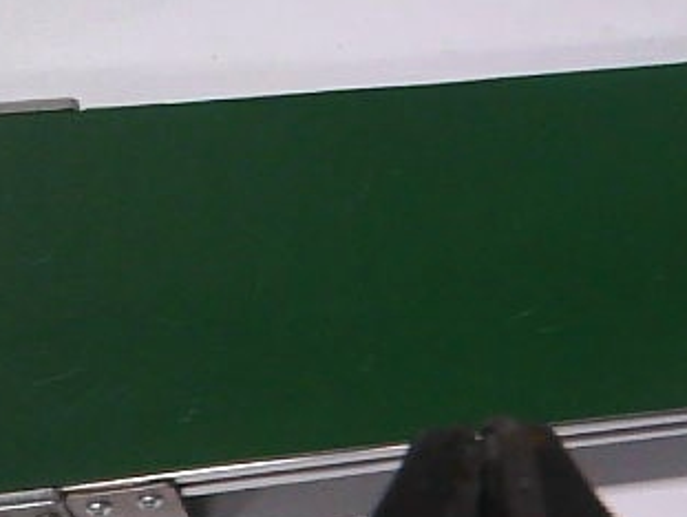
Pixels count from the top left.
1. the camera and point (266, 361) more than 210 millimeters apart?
yes
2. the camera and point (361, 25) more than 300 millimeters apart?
yes
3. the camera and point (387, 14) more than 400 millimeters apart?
yes
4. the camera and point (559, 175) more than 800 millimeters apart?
no
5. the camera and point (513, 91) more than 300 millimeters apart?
yes
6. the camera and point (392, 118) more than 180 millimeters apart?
yes
